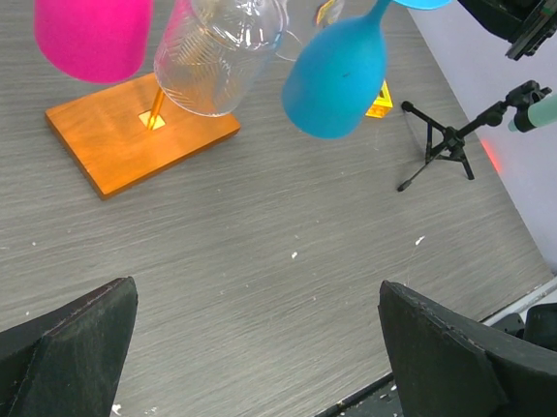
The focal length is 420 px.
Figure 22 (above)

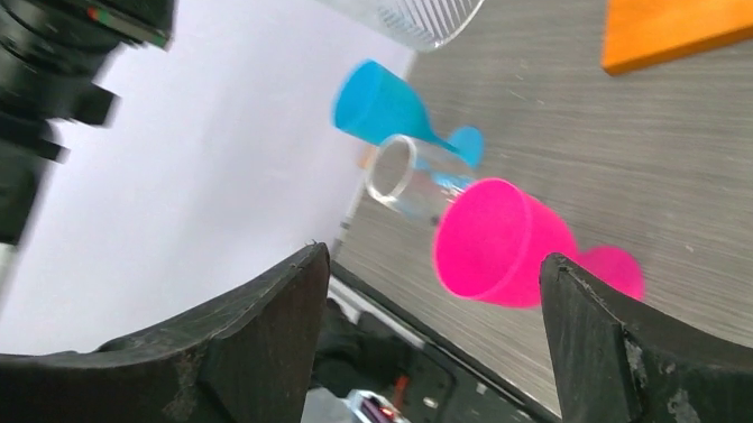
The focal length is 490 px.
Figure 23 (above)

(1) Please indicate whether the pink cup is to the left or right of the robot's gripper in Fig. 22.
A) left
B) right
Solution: A) left
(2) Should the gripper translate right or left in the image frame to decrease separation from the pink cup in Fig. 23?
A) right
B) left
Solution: A) right
